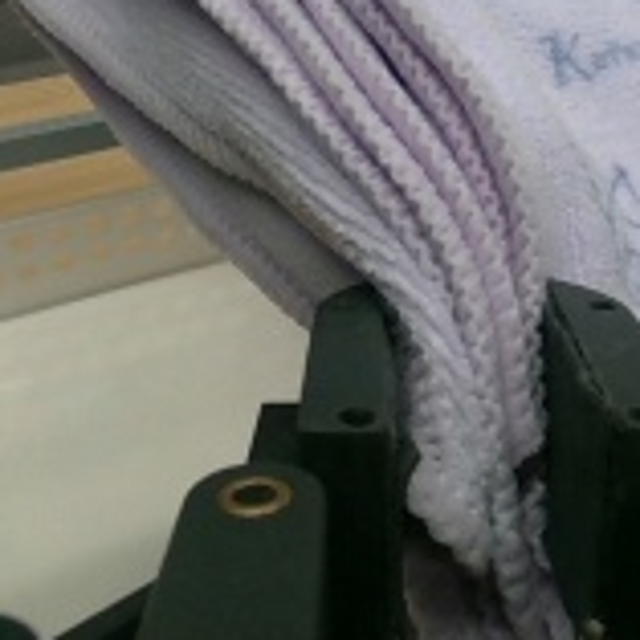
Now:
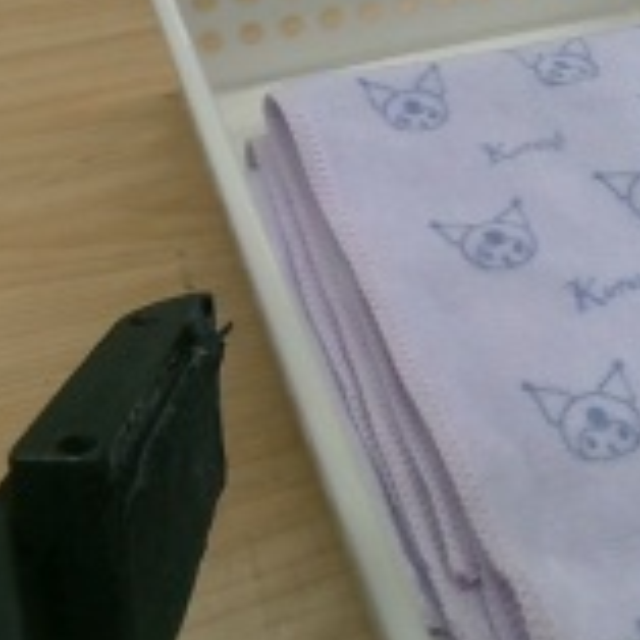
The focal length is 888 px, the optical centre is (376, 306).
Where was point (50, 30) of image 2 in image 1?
out of view
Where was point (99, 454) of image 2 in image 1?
on the gripper
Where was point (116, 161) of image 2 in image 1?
out of view
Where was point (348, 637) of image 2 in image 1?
out of view
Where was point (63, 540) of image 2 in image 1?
on the gripper
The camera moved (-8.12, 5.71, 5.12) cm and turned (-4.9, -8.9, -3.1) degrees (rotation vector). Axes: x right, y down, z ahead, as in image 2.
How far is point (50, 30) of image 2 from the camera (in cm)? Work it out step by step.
In image 1: out of view, so can't triangulate
Estimated depth ≈ 35.7 cm
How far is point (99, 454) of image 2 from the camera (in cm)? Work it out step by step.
In image 1: it moves with the camera, so can't triangulate
Estimated depth ≈ 6.9 cm
